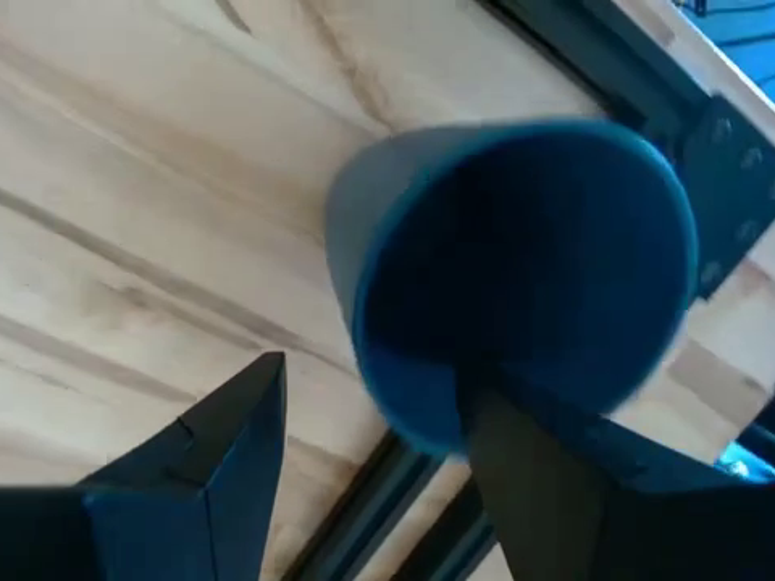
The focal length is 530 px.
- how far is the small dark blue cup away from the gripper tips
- About 0.091 m straight-line.
